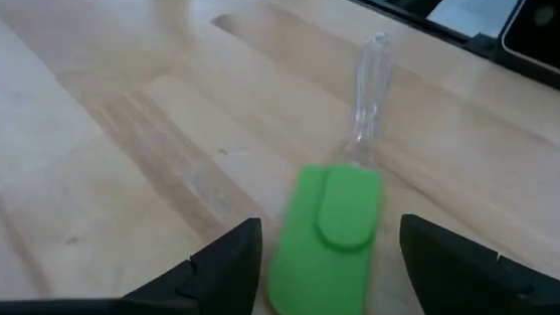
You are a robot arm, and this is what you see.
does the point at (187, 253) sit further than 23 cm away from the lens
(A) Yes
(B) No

(B)

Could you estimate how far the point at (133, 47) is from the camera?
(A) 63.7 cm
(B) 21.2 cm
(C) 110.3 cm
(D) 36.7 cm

(B)

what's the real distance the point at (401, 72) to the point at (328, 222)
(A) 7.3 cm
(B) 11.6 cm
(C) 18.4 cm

(B)

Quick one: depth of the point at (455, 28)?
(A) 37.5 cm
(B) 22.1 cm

(B)

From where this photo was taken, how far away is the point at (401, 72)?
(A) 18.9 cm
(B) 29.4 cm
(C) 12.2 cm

(A)

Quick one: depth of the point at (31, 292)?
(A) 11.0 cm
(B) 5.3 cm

(A)

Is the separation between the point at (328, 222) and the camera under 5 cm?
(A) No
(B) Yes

(A)

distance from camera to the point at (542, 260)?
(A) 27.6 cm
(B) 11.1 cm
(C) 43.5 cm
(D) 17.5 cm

(B)

